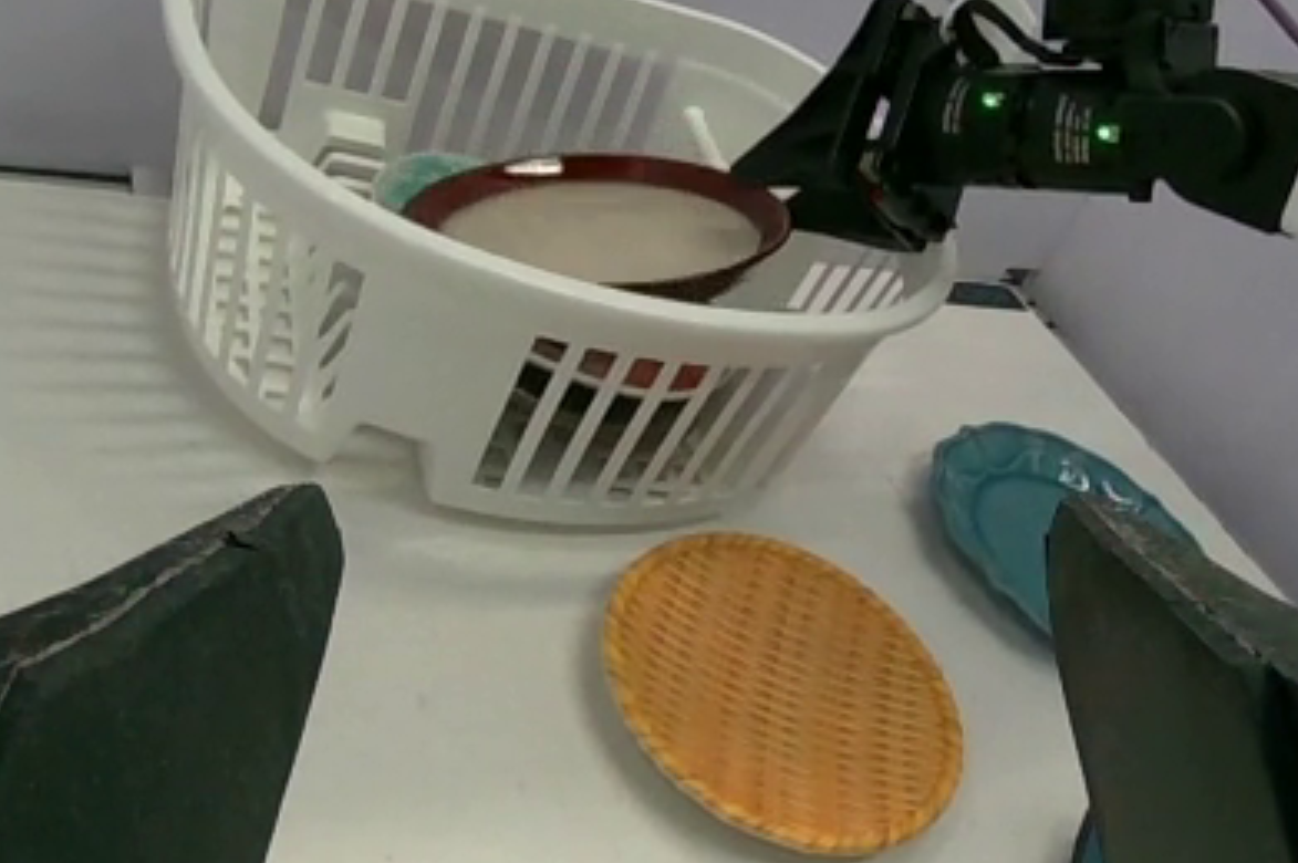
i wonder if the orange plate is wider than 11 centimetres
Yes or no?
Yes.
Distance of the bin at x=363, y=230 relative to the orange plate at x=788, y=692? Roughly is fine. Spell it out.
Twenty-eight centimetres.
